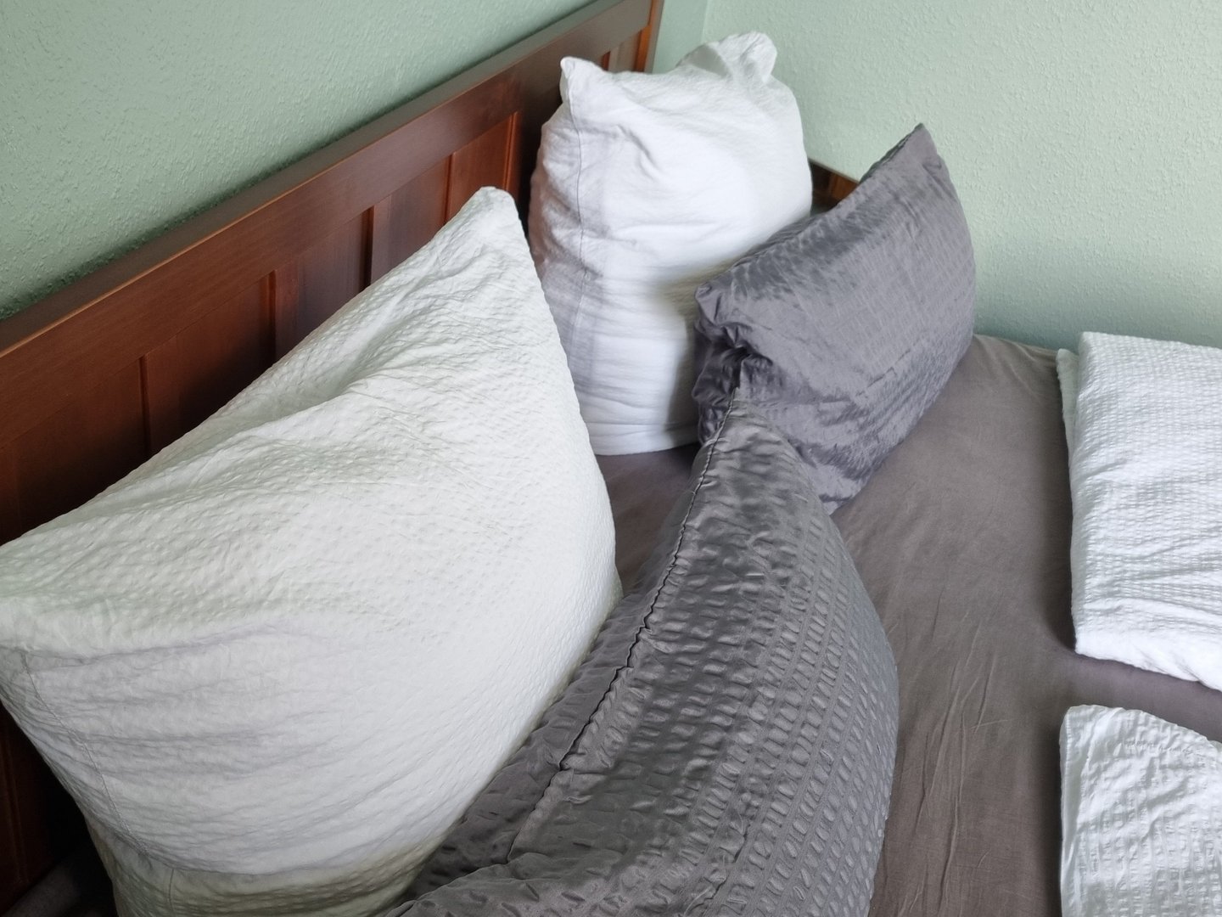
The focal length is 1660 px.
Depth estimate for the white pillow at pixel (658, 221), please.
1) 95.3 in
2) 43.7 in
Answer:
1)
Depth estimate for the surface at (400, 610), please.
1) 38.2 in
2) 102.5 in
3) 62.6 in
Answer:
3)
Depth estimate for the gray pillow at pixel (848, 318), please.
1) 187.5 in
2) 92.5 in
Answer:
2)
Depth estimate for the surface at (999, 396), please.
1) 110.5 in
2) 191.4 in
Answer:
1)
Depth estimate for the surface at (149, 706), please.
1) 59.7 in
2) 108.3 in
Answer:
1)
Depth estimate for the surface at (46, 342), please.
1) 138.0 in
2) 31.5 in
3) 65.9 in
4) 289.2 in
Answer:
3)
